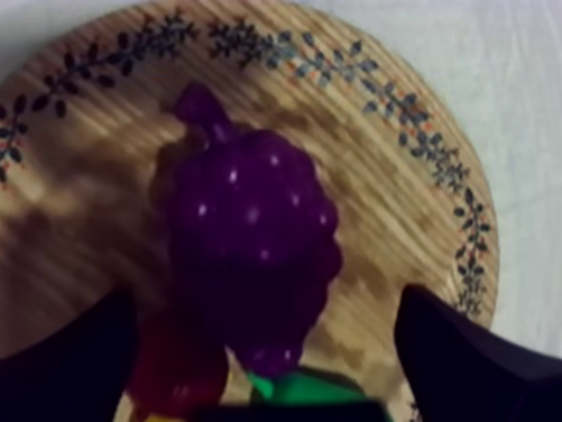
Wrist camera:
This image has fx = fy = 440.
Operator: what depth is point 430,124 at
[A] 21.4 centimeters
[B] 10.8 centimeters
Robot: [A]
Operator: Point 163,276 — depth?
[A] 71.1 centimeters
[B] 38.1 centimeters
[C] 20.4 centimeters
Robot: [C]
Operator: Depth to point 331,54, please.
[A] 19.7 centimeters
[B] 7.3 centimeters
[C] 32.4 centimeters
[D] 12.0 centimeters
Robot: [A]
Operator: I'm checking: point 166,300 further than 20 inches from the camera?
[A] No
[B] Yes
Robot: [A]
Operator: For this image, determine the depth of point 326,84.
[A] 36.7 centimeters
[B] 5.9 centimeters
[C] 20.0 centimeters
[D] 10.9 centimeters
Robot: [C]
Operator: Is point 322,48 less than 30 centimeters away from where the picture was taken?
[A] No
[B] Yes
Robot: [B]
